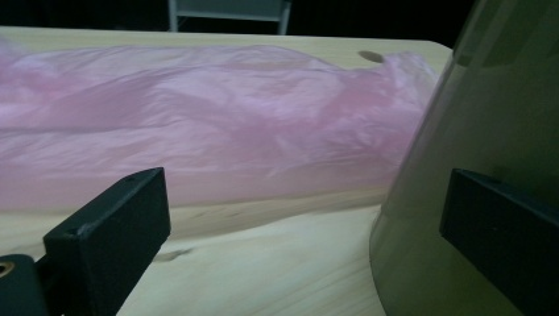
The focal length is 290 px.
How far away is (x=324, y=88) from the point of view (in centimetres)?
25.1

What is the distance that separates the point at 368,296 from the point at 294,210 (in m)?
0.067

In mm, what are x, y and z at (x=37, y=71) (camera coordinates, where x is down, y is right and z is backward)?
(-73, -203, -238)

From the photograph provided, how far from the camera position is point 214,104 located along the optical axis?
0.653 feet

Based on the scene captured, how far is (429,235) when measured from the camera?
0.106 meters

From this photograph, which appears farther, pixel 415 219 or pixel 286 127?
pixel 286 127

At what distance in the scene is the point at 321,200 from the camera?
203mm

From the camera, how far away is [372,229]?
0.186 metres

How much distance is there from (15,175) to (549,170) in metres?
0.213

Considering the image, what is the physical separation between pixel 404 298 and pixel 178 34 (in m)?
0.402

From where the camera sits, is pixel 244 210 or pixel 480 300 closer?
pixel 480 300

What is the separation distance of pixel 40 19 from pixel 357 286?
1.426m

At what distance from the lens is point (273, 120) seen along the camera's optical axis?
21.8 cm

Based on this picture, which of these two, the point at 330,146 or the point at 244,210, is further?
the point at 330,146

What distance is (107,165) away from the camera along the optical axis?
150 millimetres

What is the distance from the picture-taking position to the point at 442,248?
0.326 feet

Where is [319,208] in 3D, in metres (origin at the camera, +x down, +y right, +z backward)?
(0.035, 0.028, -0.197)

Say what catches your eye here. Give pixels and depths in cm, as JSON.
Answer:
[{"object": "bag", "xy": [198, 132], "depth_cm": 17.4}, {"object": "bin wall", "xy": [475, 132], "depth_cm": 9.0}]
